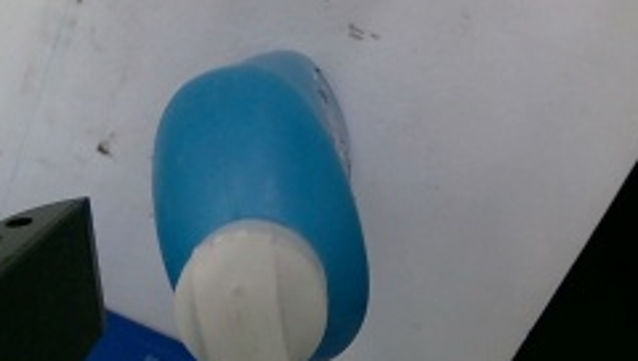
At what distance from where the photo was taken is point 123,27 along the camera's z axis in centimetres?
29.6

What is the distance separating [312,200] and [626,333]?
1.249 feet

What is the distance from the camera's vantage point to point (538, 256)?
0.318 m

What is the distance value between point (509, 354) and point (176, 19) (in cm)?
26.1

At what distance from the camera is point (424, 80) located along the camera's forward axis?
11.75 inches

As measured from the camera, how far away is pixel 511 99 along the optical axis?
300 millimetres

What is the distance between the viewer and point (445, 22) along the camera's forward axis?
29.2cm

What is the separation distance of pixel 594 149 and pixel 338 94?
0.138m

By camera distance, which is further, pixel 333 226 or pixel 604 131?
pixel 604 131

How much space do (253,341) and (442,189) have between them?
0.682ft

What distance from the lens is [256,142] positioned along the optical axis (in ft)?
0.461

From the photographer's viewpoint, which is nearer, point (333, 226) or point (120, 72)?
point (333, 226)

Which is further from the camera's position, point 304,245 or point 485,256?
point 485,256

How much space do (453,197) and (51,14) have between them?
228 mm

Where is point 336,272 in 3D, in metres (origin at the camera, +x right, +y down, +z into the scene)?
(0.004, 0.022, 0.140)

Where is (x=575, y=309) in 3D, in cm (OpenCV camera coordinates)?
(19.0, 9.6, 42.1)

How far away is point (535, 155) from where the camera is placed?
0.306 meters

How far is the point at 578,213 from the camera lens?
0.312 metres

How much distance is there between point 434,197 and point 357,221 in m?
0.171

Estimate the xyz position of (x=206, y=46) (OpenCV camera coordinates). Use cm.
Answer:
(-5.7, -6.8, 29.7)

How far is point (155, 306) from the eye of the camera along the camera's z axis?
12.96 inches
